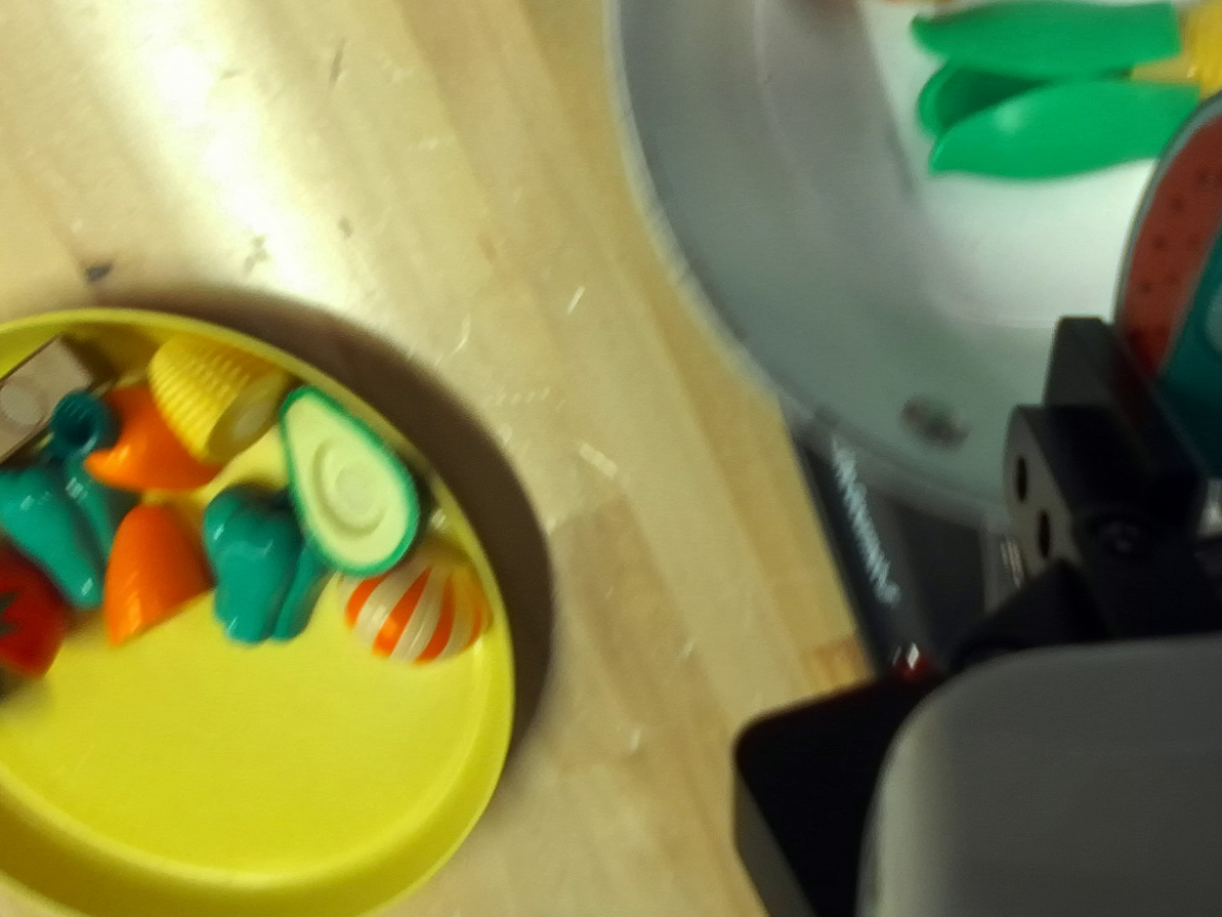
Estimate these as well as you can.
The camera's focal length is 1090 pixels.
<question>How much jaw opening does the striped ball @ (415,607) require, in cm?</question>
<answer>approximately 4.5 centimeters</answer>
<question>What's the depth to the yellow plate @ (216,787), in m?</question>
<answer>approximately 0.427 meters</answer>
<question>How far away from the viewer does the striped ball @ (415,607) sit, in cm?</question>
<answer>approximately 37.2 centimeters</answer>
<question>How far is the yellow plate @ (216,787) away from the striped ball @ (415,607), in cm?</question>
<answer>approximately 13.6 centimeters</answer>
